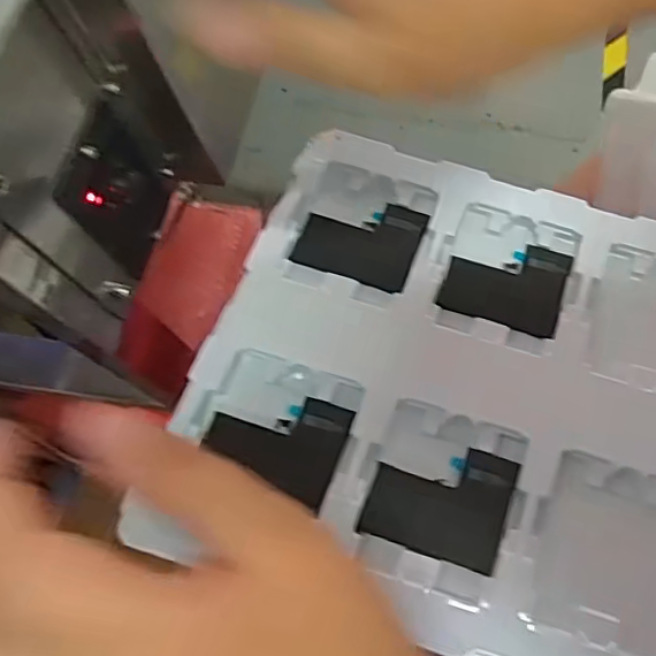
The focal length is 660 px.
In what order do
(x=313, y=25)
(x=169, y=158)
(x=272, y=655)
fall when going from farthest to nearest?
(x=169, y=158)
(x=313, y=25)
(x=272, y=655)

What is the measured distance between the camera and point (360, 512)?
1.236 feet

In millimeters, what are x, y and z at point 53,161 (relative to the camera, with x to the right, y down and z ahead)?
(-175, -113, 480)

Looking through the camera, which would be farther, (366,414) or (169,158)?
(169,158)

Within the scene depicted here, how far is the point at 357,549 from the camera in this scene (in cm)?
36.9

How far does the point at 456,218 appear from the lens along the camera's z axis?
43.0 cm

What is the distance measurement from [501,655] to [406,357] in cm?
16.4

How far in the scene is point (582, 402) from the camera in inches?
14.61

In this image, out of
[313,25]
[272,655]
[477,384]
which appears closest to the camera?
[272,655]

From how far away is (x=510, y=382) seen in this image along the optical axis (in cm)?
38.3

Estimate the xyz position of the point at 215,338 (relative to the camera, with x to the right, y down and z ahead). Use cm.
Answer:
(-6.2, 0.5, 41.9)

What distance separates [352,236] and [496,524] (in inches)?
7.84

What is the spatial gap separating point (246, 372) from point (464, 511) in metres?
0.151

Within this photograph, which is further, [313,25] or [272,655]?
[313,25]

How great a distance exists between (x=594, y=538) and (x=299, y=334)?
0.673 feet

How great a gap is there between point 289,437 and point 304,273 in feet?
0.334

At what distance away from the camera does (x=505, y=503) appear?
1.201 feet

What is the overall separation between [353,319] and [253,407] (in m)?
0.077

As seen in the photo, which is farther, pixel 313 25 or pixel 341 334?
pixel 341 334

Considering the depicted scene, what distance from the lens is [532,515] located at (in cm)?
36.1

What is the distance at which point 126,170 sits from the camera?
1.231 feet

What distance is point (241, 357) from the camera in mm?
419

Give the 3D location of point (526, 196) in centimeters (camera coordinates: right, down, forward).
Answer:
(13.5, -8.9, 42.5)
